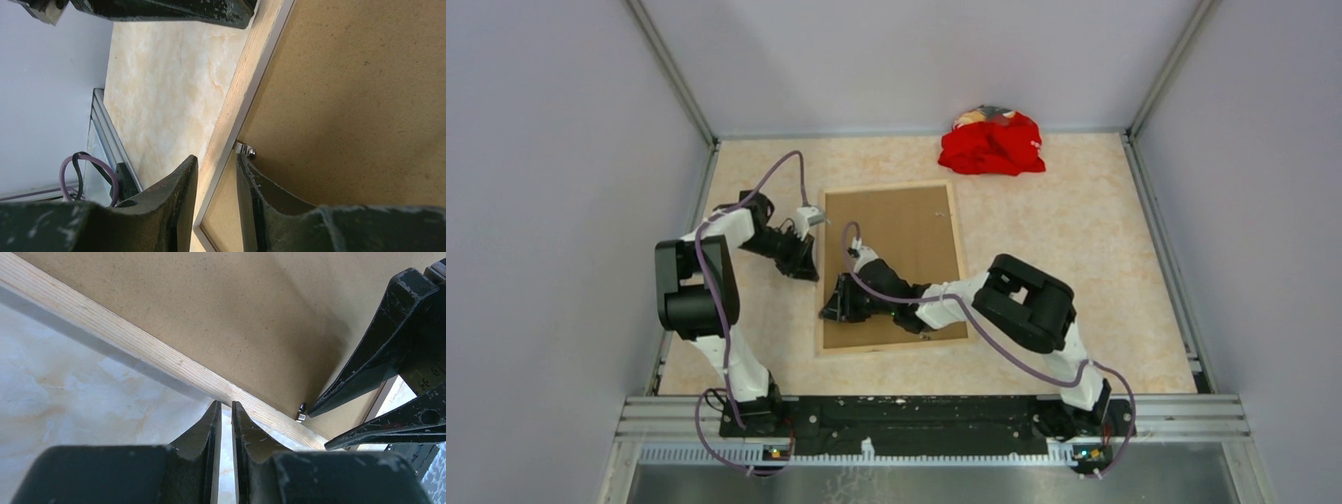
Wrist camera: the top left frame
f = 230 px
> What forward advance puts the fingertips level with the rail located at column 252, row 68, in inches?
1.1 inches.
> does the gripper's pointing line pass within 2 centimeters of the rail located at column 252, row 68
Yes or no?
No.
